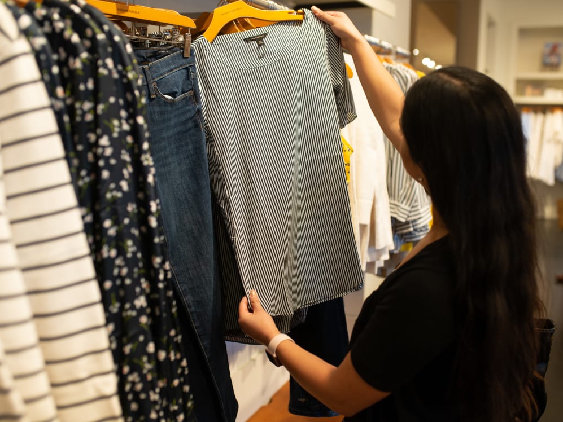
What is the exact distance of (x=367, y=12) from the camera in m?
2.15

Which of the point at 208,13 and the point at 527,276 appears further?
the point at 208,13

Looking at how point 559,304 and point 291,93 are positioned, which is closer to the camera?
point 291,93

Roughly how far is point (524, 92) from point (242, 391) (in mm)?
5876

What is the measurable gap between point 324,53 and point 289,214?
16.1 inches

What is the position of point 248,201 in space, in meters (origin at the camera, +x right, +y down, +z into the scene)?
(-0.07, -0.02, 1.09)

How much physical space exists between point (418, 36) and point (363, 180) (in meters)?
2.00

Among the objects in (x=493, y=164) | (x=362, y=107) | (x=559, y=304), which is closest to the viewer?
(x=493, y=164)

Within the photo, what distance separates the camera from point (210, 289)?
3.29 feet

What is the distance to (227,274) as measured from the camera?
1.12 m

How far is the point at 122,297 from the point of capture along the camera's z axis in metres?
0.75

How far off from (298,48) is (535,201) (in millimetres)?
625

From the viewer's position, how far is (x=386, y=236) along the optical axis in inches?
69.9

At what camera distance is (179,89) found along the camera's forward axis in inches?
38.7

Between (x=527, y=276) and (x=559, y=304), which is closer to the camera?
(x=527, y=276)

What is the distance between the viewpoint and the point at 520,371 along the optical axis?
955 mm

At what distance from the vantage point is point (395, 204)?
1910mm

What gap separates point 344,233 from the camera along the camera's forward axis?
1.24 metres

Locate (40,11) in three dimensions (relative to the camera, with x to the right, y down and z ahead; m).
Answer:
(-0.32, -0.27, 0.69)

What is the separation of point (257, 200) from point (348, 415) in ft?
1.53

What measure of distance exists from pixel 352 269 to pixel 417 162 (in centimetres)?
41

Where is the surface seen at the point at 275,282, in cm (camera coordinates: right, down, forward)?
(-1, 16, 112)

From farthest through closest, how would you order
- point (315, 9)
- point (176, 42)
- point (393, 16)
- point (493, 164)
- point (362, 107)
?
point (393, 16) > point (362, 107) > point (315, 9) > point (176, 42) > point (493, 164)
